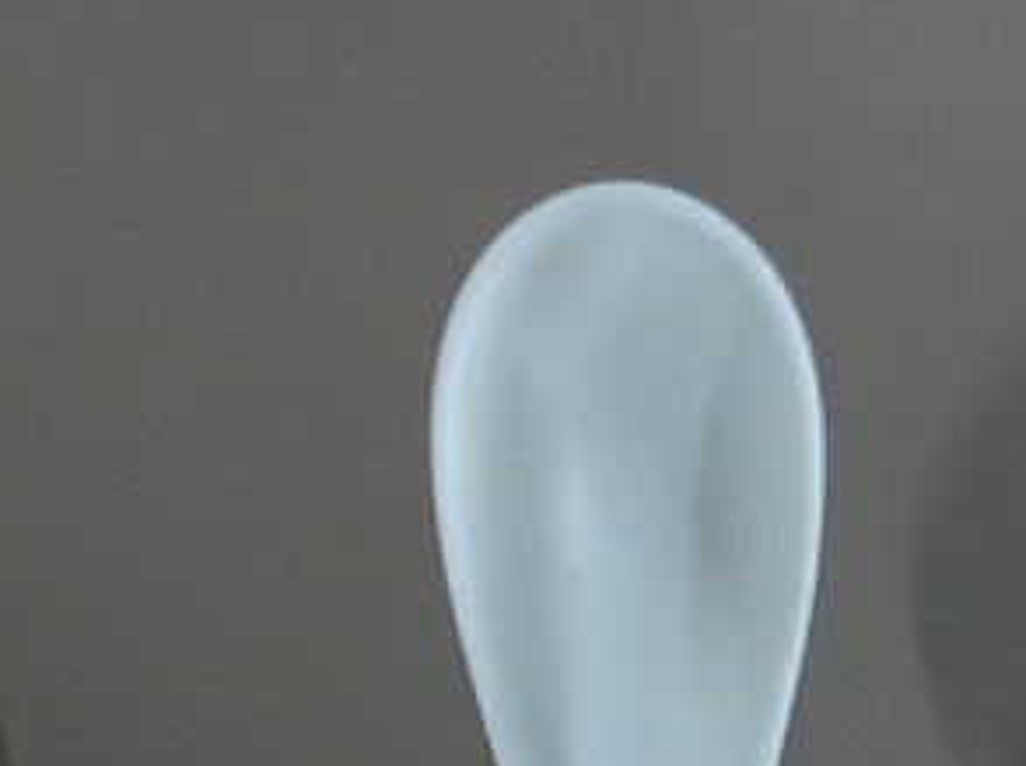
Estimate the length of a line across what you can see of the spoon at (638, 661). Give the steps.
Real size ~ 3.4 cm
Edge pixels: (467, 661), (800, 661)
Size in pixels = 800 - 467 = 333 px
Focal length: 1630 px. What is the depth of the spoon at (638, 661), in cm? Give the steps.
Distance = focal length * real size / size in pixels = 1630 * 3.4 / 333 = 16.6 cm
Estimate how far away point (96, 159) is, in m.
0.35
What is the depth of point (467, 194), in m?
0.35
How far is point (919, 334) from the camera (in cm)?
35.8
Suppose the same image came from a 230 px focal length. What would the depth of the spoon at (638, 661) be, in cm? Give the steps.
Distance = focal length * real size / size in pixels = 230 * 3.4 / 333 = 2.3 cm
